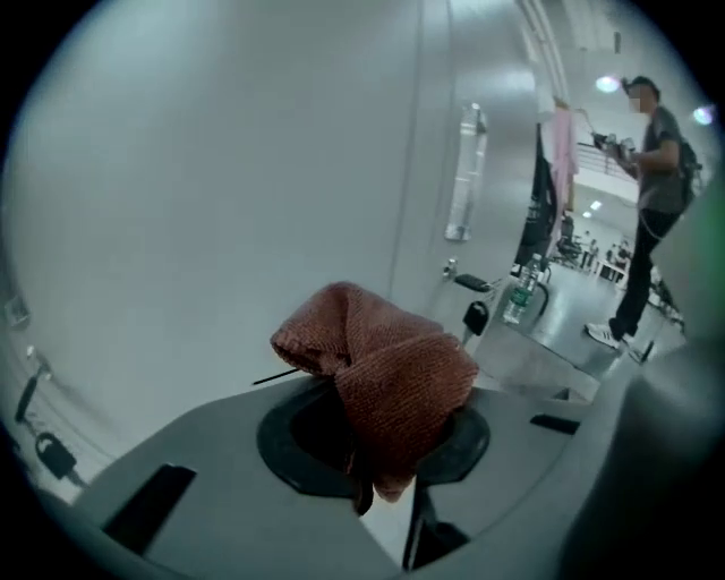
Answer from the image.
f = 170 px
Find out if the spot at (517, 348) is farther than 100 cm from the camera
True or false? False.
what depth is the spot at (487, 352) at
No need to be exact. Close to 72 cm.
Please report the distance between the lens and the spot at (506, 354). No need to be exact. Roughly 64 cm.
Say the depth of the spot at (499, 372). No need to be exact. Maybe 68 cm.
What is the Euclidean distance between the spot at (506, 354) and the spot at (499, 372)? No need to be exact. About 12 cm apart.
